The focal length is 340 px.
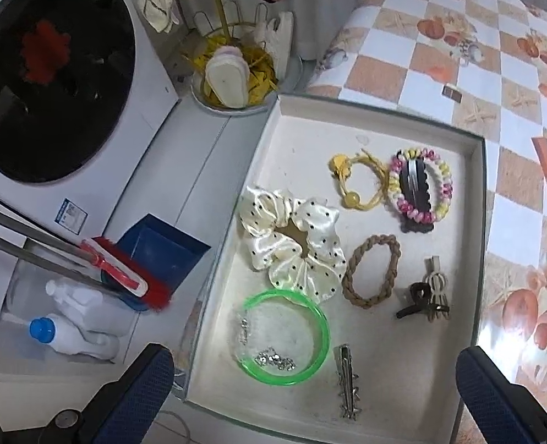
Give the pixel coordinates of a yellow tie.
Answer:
(357, 182)

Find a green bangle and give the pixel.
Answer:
(283,338)

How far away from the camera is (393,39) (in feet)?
1.27

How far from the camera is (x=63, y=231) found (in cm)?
77.7

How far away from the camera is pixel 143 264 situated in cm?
89.6

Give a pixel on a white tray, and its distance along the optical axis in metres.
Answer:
(472,269), 0.246 metres

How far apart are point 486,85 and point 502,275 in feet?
0.83

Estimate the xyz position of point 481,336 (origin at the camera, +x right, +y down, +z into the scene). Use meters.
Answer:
(0.181, 0.099, 0.245)

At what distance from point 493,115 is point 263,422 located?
40.6 cm

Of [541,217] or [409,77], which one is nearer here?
[541,217]

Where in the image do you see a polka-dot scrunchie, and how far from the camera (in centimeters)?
[290,247], 26.9 centimeters

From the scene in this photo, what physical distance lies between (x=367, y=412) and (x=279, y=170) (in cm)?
23.0

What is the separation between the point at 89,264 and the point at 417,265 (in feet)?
2.25

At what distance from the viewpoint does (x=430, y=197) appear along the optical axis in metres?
0.29

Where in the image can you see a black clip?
(420, 192)

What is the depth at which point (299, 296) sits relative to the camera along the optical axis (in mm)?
247

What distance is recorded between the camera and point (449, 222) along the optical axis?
28.2 cm

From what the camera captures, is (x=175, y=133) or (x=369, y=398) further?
(x=175, y=133)

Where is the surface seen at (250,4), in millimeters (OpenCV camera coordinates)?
(-98, -739, 984)

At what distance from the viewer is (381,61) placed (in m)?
0.37

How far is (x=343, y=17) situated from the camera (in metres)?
0.89

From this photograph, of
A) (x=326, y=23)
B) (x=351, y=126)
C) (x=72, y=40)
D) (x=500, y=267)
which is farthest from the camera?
(x=326, y=23)

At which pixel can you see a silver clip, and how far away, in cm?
[348, 389], 23.8 cm
